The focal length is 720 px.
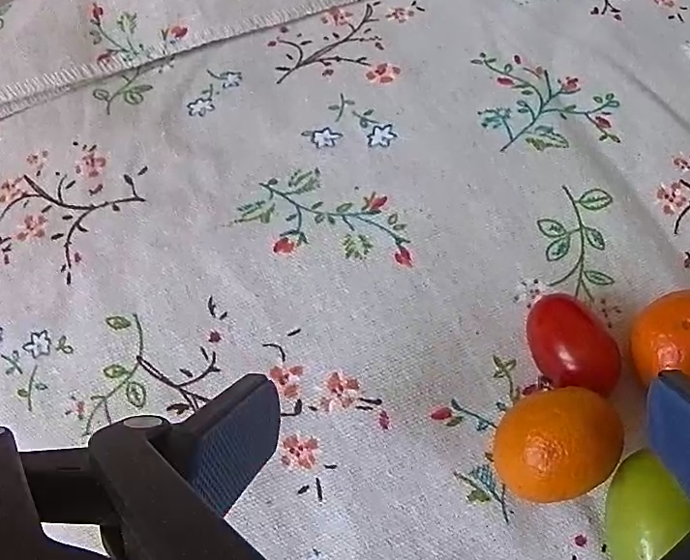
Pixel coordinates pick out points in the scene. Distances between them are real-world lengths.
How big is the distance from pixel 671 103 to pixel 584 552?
0.501ft

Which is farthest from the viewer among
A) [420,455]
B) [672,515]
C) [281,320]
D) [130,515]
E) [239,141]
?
[239,141]

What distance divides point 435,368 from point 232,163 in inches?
3.70

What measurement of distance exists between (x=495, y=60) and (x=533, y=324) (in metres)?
0.108

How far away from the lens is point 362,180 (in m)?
0.221

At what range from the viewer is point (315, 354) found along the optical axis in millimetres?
198

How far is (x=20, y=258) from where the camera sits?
219 mm

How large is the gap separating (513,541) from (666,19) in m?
0.203

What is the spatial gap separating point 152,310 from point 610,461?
0.131 m

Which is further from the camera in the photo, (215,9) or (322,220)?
(215,9)

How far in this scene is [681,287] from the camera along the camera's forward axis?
7.64 inches

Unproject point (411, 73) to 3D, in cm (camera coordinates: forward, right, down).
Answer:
(24.3, 2.2, -7.2)

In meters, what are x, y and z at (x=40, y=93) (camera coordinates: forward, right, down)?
(0.245, -0.115, -0.065)

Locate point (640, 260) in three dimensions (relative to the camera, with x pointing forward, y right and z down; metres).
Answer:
(0.199, 0.086, -0.005)

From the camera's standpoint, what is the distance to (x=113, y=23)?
25.1 cm

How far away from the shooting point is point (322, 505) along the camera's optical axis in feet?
0.584

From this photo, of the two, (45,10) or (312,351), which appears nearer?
(312,351)

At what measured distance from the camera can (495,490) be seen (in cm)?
17.5

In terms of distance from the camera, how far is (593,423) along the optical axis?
15.4 cm

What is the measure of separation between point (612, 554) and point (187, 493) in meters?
0.107

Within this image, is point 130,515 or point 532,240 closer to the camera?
point 130,515

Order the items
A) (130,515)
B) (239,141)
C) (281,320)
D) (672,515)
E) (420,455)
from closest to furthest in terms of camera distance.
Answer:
(130,515), (672,515), (420,455), (281,320), (239,141)

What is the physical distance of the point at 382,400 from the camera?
0.189 meters
